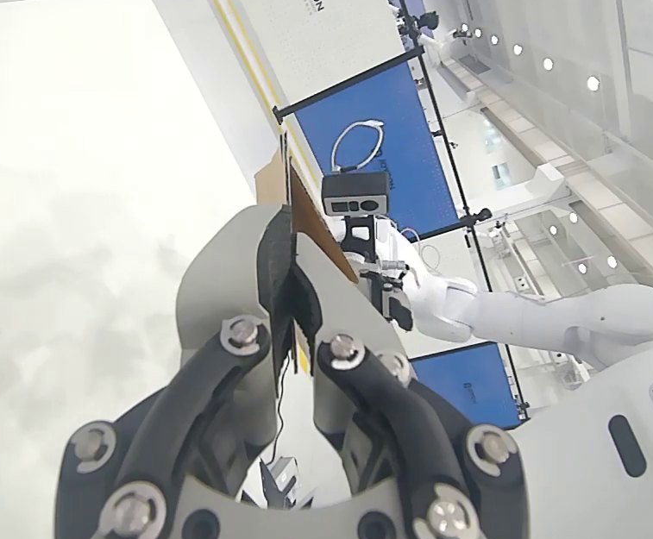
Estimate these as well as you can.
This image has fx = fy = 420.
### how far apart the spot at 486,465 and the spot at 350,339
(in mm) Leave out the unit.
33

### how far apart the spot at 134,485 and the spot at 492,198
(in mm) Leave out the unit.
7007

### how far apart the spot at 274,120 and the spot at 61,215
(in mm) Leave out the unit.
3026

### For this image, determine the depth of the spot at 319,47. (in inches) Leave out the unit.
113.3

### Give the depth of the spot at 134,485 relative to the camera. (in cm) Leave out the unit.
6.1

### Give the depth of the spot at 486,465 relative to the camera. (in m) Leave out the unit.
0.074

